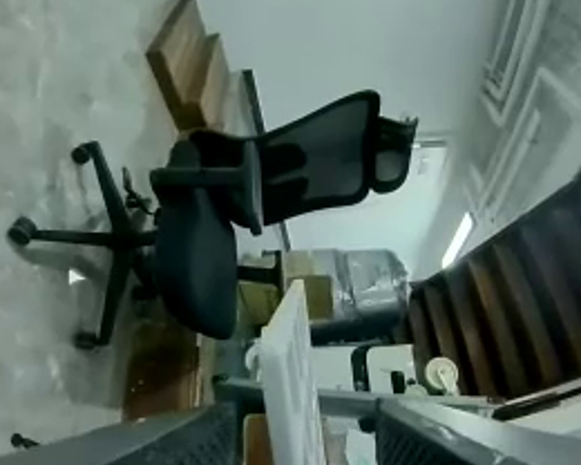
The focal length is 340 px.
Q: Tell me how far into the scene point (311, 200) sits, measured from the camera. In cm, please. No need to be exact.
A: 128 centimeters
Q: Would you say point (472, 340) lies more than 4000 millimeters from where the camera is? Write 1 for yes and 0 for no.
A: 0
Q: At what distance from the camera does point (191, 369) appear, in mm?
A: 1106 millimeters
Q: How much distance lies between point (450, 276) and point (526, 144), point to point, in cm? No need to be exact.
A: 132 centimeters
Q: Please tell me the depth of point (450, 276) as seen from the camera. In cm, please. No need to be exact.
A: 287 centimeters
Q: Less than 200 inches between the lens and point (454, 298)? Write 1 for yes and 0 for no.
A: 1
